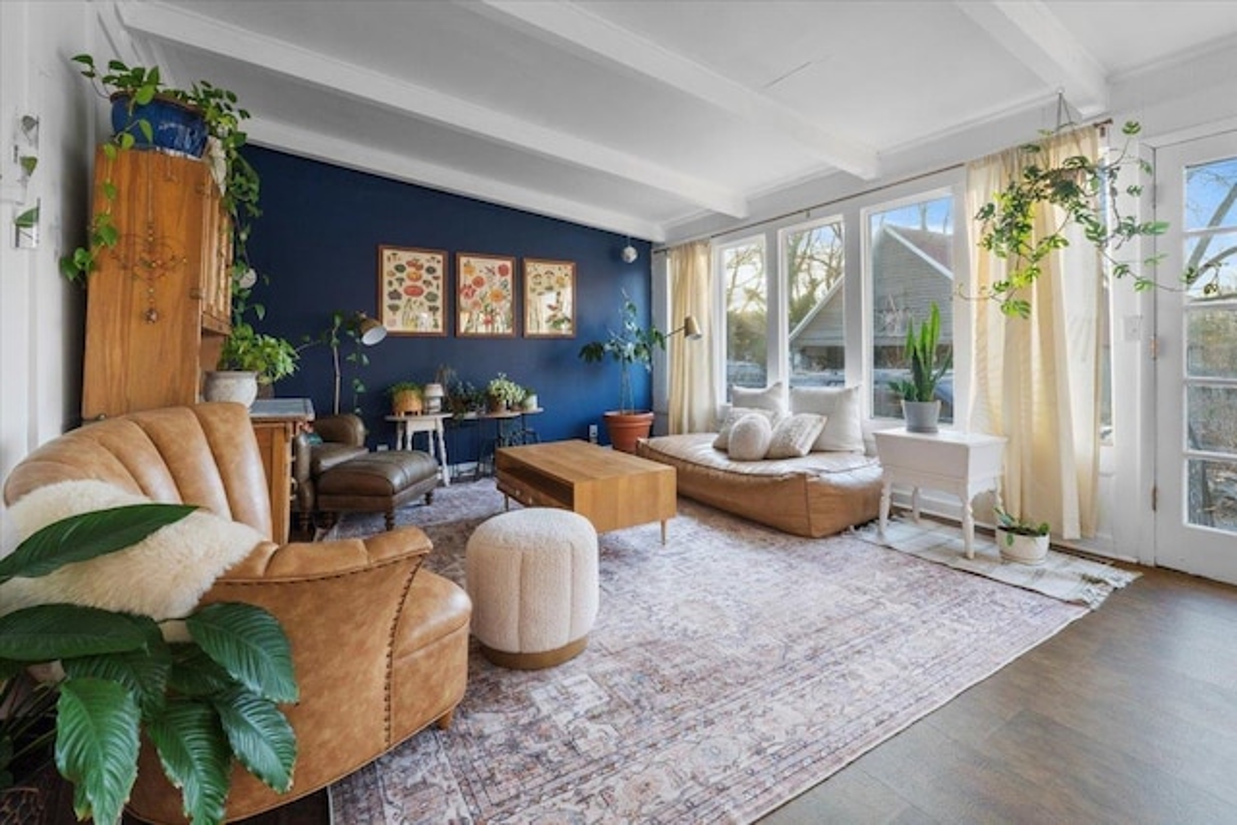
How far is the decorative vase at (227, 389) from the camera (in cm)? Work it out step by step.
Edges: (203, 389), (258, 389)
Actual span ~ 23.5 cm
Span in pixels = 258 - 203 = 55 px
Focal length ~ 550 px
Distance from the camera = focal length * actual span / span in pixels = 550 * 23.5 / 55 = 235.0 cm
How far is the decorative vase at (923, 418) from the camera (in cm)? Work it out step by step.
Edges: (902, 411), (940, 411)
Actual span ~ 22.1 cm
Span in pixels = 940 - 902 = 38 px
Distance from the camera = focal length * actual span / span in pixels = 550 * 22.1 / 38 = 319.9 cm
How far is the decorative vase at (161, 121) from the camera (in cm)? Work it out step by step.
Edges: (109, 117), (207, 132)
Actual span ~ 36.2 cm
Span in pixels = sqrt((207 - 109)**2 + (132 - 117)**2) = 99 px
Distance from the camera = focal length * actual span / span in pixels = 550 * 36.2 / 99 = 201.1 cm
